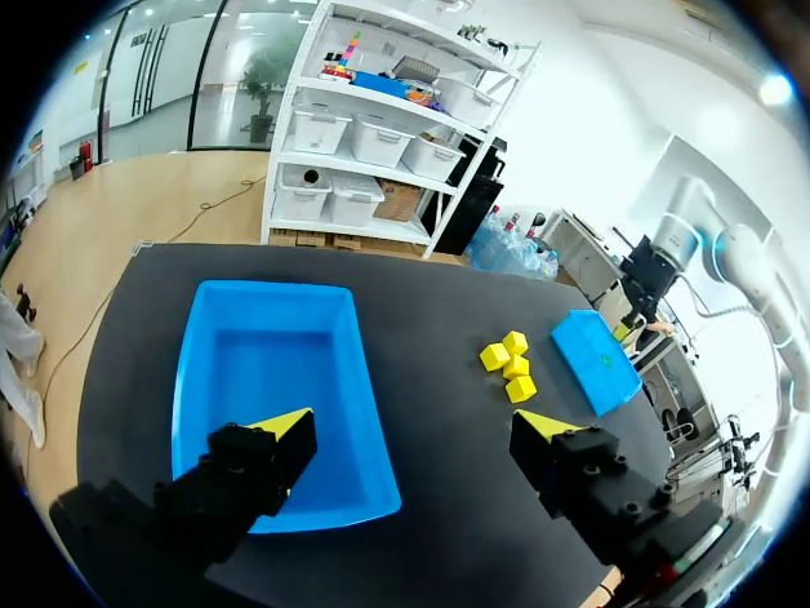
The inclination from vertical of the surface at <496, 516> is 90 degrees.
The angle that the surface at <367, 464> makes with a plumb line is 2 degrees.
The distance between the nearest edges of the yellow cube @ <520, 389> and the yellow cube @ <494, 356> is 3 cm.
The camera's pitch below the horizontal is 40 degrees.
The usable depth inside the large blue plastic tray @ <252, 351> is 7 cm.
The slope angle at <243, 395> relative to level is 0 degrees.
